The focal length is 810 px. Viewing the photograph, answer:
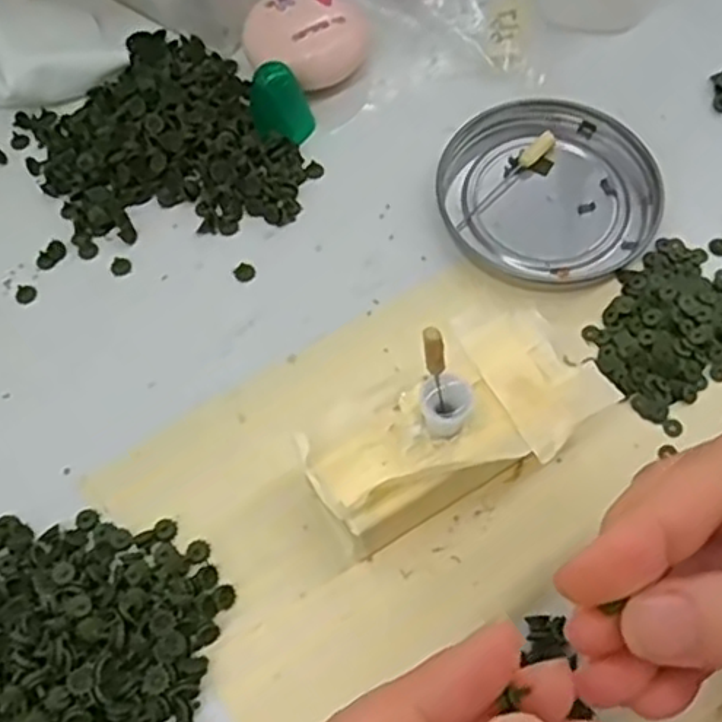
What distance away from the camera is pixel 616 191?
299 millimetres

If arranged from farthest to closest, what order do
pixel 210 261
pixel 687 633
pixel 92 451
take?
pixel 210 261 > pixel 92 451 > pixel 687 633

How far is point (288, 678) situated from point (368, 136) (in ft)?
0.64

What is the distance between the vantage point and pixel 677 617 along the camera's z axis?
169 millimetres

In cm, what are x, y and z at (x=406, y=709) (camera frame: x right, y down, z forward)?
(0.8, 6.5, 15.3)

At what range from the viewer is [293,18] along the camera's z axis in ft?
1.03

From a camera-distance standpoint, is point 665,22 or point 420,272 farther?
point 665,22

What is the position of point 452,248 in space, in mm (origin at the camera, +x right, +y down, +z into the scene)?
(33, -40, 291)

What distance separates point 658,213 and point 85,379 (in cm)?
21.0

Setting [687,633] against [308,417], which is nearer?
[687,633]

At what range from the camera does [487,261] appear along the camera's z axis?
28.9cm

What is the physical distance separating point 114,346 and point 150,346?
13 mm

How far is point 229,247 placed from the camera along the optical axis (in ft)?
0.98

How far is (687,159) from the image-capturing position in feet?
0.99

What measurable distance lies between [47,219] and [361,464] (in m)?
0.16

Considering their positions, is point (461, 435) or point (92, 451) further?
point (92, 451)

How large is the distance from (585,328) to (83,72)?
21.7 centimetres

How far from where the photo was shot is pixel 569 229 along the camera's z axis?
11.58 inches

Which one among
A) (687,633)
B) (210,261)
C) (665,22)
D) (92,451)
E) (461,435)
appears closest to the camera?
(687,633)

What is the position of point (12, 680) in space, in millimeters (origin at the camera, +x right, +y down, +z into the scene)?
(-94, 86, 225)

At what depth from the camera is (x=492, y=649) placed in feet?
0.52

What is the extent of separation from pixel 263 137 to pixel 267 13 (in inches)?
2.01

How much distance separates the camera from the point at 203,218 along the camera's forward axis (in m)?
0.30
